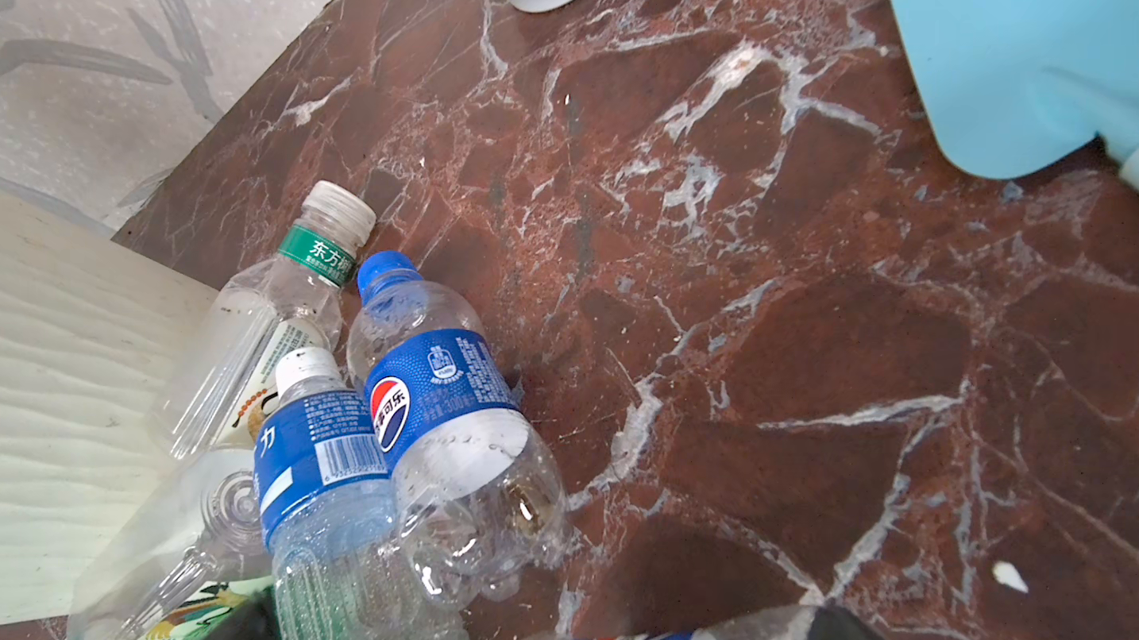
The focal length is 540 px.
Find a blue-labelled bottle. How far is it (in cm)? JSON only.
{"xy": [471, 463], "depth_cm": 18.1}
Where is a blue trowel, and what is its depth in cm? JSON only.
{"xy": [1054, 29], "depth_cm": 16.9}
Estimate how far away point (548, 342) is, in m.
0.247
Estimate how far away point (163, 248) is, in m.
0.504
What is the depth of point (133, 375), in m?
0.299
